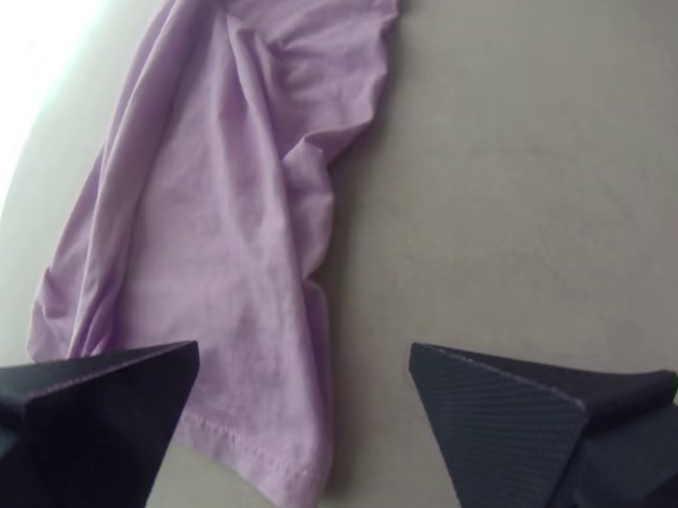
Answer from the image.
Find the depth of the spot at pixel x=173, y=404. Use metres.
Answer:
Around 0.084 metres
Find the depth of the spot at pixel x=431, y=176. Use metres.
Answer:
Around 0.163 metres
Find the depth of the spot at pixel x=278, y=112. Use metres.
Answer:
Around 0.184 metres
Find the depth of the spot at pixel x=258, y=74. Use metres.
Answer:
Around 0.191 metres
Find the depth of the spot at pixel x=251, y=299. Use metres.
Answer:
Around 0.176 metres
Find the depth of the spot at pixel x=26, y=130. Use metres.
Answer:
Around 0.320 metres
